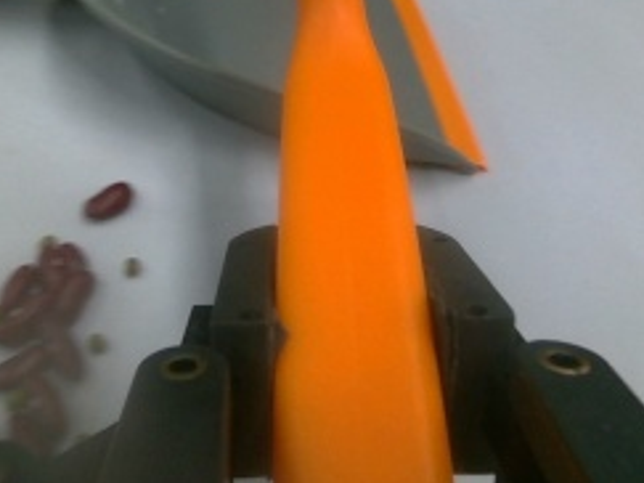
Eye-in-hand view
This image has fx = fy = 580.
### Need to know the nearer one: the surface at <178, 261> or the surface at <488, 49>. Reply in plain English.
In the comparison between the surface at <178, 261> and the surface at <488, 49>, the closer to the camera is the surface at <178, 261>.

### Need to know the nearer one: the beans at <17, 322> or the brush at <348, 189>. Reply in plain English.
In the comparison between the beans at <17, 322> and the brush at <348, 189>, the closer to the camera is the brush.

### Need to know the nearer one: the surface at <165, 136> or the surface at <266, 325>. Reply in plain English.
In the comparison between the surface at <165, 136> and the surface at <266, 325>, the closer to the camera is the surface at <266, 325>.

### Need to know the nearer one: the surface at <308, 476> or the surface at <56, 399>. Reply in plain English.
In the comparison between the surface at <308, 476> and the surface at <56, 399>, the closer to the camera is the surface at <308, 476>.

